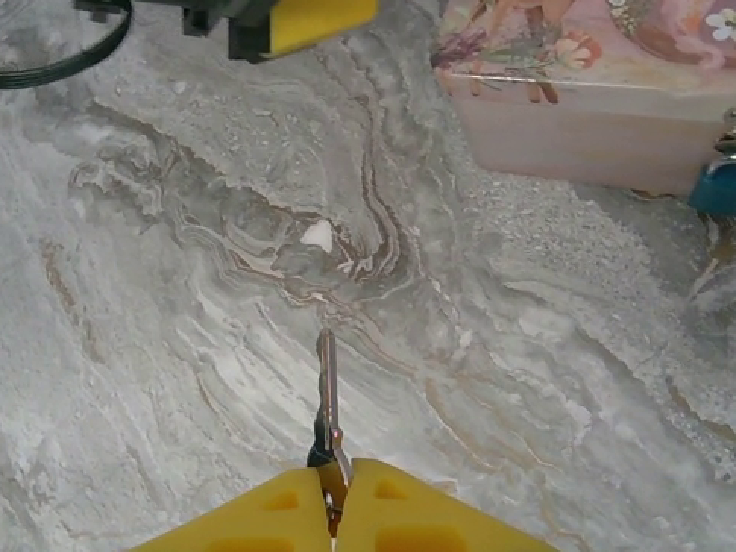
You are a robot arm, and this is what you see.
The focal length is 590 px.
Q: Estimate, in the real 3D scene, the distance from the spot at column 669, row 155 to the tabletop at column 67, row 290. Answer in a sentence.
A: distance from the spot at column 669, row 155 to the tabletop at column 67, row 290 is roughly 14.6 inches
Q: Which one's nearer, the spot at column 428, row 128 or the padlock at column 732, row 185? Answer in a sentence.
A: Of the spot at column 428, row 128 and the padlock at column 732, row 185, the lower depth value goes to the padlock at column 732, row 185.
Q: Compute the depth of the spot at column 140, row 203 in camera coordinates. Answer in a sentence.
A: The distance from the camera to the spot at column 140, row 203 is 15.8 inches.
